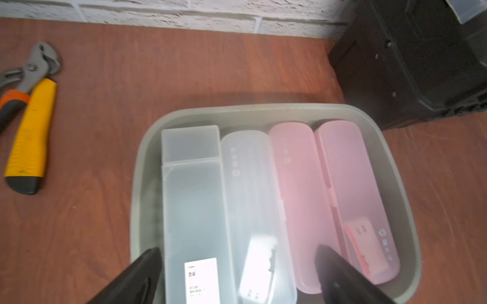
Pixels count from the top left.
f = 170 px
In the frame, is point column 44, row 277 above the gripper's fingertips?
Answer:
No
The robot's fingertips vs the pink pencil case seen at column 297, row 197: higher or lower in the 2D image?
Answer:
Lower
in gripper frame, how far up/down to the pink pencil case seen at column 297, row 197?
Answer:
Down 71 millimeters
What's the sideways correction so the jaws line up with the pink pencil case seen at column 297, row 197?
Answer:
Right 81 millimeters
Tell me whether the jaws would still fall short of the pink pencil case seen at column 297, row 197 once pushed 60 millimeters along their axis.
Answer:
Yes
